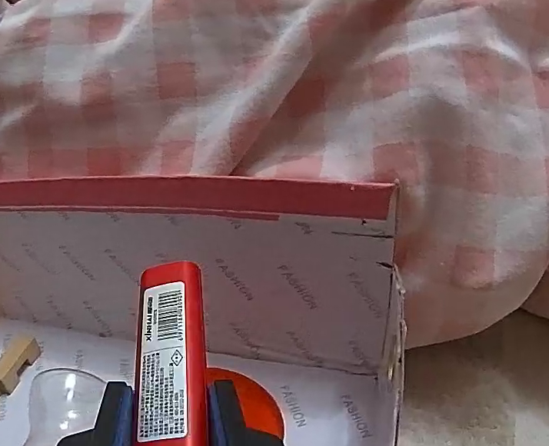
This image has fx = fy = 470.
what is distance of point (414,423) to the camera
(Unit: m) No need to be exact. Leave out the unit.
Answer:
0.18
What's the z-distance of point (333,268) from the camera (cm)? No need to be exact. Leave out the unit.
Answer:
17
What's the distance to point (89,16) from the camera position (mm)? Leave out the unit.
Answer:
199
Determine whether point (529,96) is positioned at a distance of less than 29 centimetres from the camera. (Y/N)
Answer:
Y.
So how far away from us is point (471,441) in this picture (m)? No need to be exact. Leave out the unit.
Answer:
0.17
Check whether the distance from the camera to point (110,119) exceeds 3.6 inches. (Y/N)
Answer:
Y.
